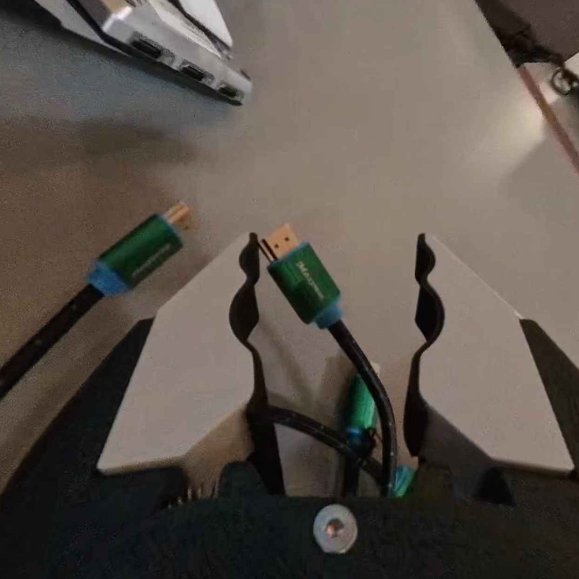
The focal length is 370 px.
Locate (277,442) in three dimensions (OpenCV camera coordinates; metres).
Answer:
(-0.003, 0.069, 0.179)

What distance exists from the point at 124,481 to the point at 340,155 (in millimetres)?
221

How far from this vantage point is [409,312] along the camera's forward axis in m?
0.22

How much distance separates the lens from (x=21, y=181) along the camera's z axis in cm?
18.0

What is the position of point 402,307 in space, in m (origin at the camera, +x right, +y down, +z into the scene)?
(0.071, 0.010, 0.220)

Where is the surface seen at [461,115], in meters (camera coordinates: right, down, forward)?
(0.149, -0.151, 0.294)

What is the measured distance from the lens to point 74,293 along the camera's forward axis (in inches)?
6.85

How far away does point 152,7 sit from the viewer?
15.1 centimetres

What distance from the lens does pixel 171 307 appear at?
0.10 meters

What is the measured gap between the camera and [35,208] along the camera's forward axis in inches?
7.05

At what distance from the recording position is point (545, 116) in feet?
1.11

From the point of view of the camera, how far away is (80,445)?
2.84 inches

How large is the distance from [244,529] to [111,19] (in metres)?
0.16

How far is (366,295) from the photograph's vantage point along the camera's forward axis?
21.6 cm
